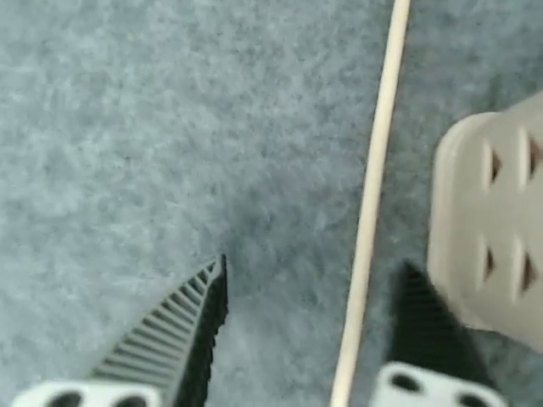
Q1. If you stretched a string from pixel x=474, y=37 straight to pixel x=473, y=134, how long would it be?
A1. ~3.4 cm.

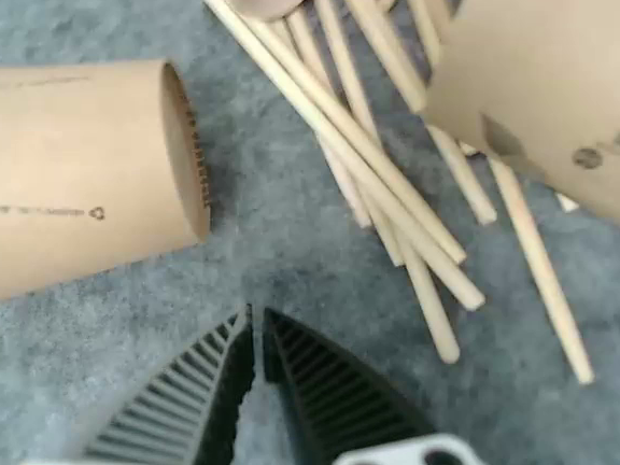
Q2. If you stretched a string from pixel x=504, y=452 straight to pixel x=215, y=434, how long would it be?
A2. ~8.6 cm.

